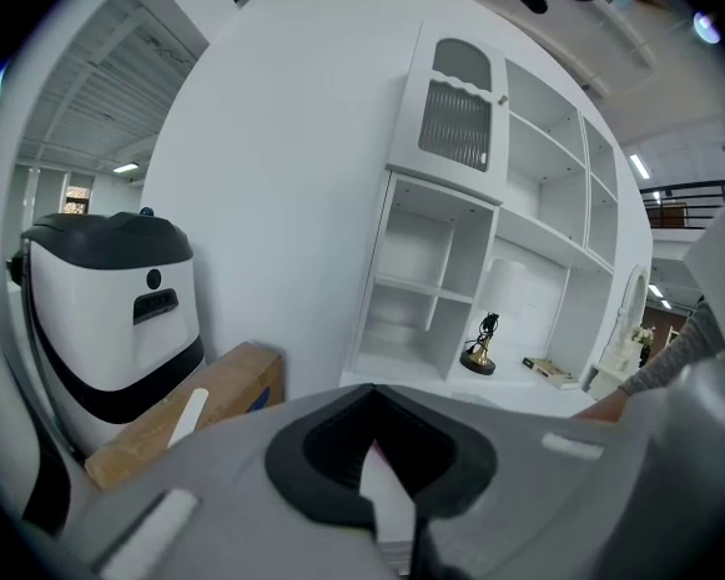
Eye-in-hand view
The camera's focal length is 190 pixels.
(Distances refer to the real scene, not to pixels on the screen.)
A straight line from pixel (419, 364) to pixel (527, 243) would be 610mm long.
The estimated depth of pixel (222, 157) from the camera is 600mm.
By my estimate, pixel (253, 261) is 669mm from the camera.
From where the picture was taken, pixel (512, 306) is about 473mm away.
